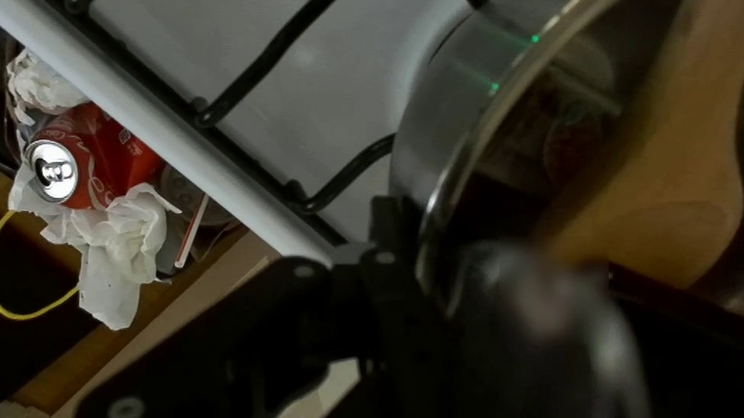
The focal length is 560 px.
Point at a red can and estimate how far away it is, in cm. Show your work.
Position in the image: (88, 159)
Edge pixels: (43, 127), (121, 195)
Size in the image = sqrt((121 - 43)**2 + (195 - 127)**2) = 103 px
Actual size ~ 8.2 cm
Distance from the camera = focal length * actual size / size in the image = 560 * 8.2 / 103 = 44.6 cm
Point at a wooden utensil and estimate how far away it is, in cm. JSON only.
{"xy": [645, 215], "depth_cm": 16.3}
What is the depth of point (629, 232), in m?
0.167
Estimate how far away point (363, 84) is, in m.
0.264
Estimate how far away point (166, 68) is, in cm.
23.3
